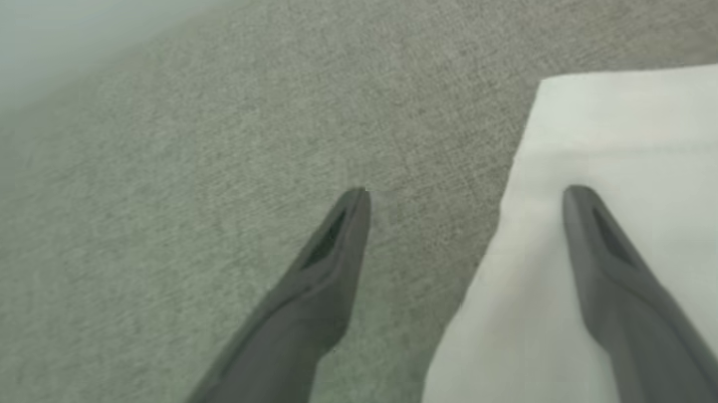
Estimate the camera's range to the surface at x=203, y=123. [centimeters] 14.7
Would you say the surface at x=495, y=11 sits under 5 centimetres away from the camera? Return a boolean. false
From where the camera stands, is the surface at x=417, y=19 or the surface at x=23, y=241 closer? surface at x=417, y=19
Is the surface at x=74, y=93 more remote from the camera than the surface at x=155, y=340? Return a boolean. true
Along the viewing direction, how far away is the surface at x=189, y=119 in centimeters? 15.1
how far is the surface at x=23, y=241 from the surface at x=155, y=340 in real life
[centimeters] 6.5
